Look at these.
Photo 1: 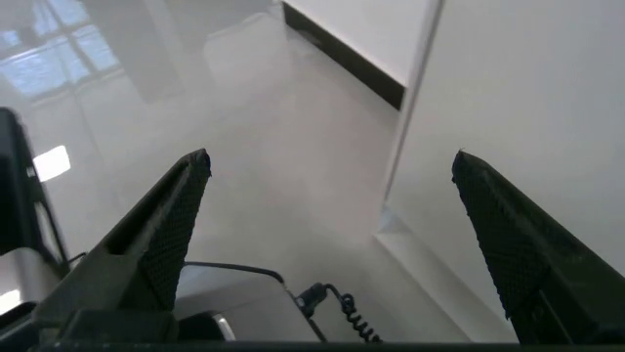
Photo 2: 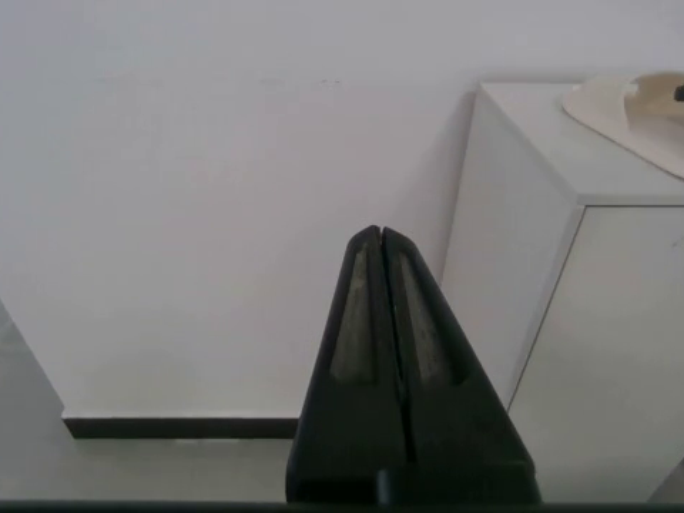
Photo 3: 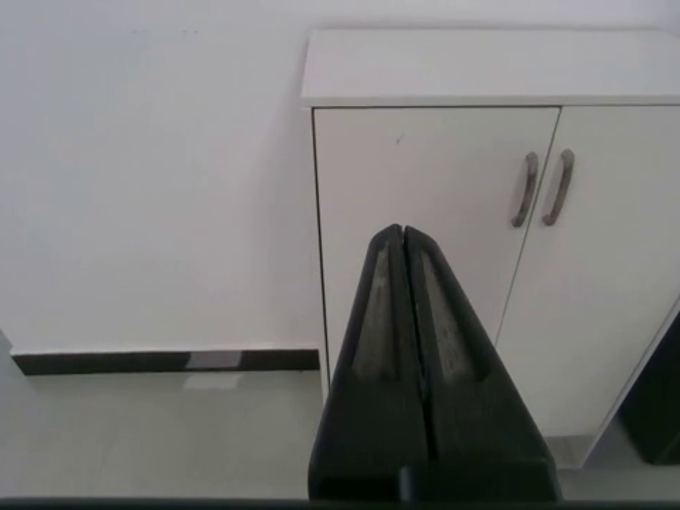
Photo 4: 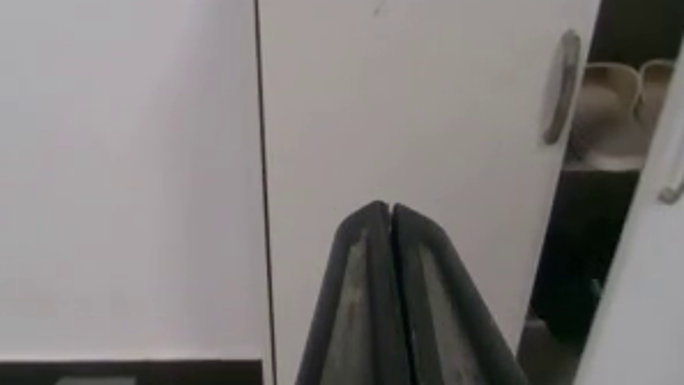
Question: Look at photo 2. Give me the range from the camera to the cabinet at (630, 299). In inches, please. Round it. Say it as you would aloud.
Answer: fourteen inches

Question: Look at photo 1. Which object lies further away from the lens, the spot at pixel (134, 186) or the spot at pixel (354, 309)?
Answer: the spot at pixel (134, 186)

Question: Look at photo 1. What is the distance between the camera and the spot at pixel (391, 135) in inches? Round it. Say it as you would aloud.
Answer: thirty inches

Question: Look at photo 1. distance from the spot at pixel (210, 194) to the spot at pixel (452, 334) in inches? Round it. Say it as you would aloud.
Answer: twenty-one inches

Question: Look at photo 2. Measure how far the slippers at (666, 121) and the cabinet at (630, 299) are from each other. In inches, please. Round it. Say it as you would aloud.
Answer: seven inches

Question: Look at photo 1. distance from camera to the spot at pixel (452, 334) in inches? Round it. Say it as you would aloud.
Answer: twenty inches

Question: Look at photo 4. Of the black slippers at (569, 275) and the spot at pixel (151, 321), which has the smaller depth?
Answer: the black slippers at (569, 275)

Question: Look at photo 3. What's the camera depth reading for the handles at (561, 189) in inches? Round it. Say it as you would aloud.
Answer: eighteen inches

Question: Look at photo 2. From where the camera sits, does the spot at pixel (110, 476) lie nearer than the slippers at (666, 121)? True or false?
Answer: false

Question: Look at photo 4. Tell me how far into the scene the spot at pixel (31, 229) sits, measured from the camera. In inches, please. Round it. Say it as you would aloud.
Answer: thirty-seven inches

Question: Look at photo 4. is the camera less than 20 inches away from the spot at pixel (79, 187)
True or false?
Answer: false

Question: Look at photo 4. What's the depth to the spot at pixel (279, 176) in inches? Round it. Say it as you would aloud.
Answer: twenty-two inches

